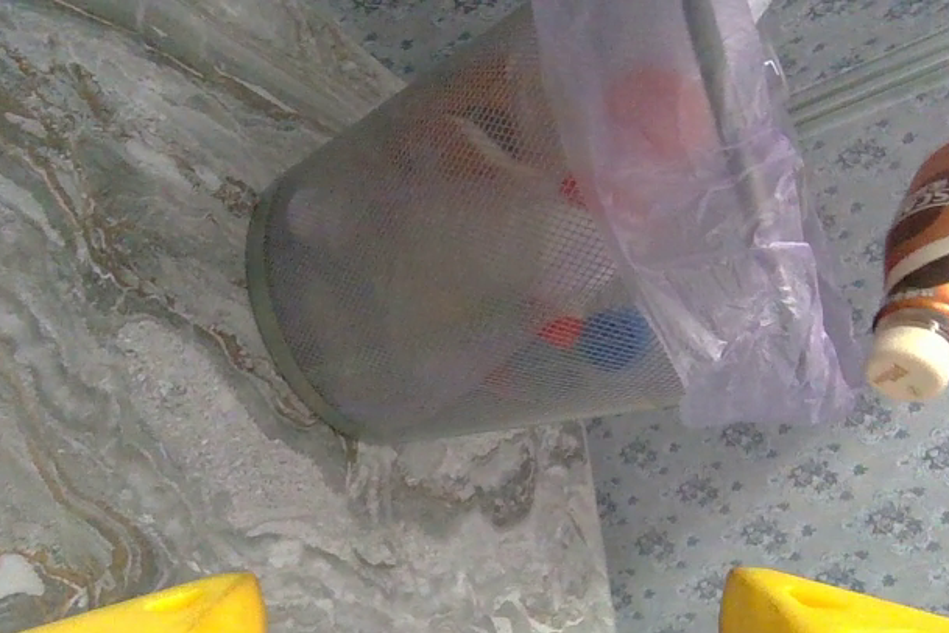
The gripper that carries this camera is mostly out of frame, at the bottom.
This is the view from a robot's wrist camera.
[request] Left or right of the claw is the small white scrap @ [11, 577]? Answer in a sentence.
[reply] Relative to my fingers, the small white scrap @ [11, 577] is on my left.
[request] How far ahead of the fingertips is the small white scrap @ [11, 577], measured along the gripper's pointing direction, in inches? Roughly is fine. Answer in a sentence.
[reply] The axial distance from the jaws to the small white scrap @ [11, 577] is 4 in.
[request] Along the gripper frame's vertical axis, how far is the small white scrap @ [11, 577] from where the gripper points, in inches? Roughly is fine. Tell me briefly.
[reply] Move the gripper 4 in down.
